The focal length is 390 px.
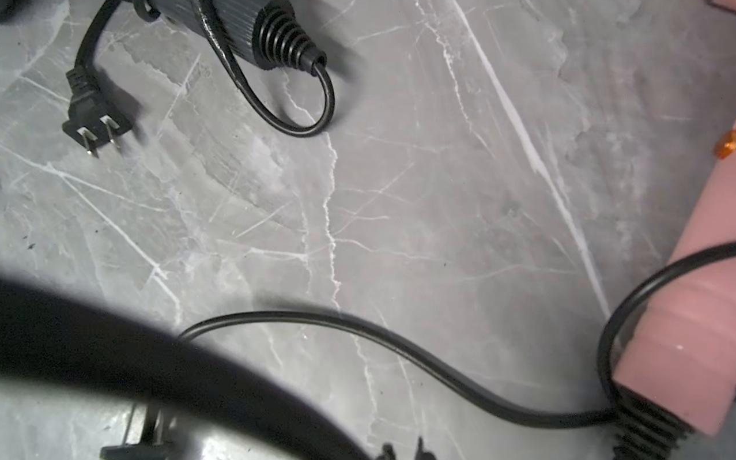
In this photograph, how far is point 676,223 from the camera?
0.540 ft

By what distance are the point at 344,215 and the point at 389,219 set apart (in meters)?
0.023

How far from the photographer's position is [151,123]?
228mm

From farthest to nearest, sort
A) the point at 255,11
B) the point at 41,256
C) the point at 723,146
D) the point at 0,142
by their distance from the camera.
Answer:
the point at 0,142 → the point at 41,256 → the point at 255,11 → the point at 723,146

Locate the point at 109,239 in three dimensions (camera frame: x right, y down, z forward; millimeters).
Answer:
(-134, 5, 213)

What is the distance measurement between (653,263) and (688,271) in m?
0.039

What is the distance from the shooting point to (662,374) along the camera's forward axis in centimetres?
12.3

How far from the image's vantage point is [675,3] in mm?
192

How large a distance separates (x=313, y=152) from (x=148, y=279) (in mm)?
103

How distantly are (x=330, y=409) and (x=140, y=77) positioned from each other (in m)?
0.204

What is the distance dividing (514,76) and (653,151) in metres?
0.073

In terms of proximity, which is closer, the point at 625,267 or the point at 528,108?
the point at 625,267

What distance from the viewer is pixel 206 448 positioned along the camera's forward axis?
6.92 inches

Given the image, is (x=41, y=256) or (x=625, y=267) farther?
(x=41, y=256)

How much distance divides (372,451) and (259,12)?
0.190 m

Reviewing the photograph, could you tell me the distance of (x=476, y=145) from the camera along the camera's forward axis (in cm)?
19.0

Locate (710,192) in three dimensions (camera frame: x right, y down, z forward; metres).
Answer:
(0.129, -0.013, 0.138)

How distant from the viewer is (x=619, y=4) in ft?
0.646

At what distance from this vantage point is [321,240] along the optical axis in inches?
7.55

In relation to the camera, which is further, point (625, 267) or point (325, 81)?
point (325, 81)

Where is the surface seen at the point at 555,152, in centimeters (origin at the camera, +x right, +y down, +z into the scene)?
(9.0, -3.4, 18.3)

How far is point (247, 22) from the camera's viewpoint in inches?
7.43

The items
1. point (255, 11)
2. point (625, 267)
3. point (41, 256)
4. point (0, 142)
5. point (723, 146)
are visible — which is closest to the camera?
point (723, 146)
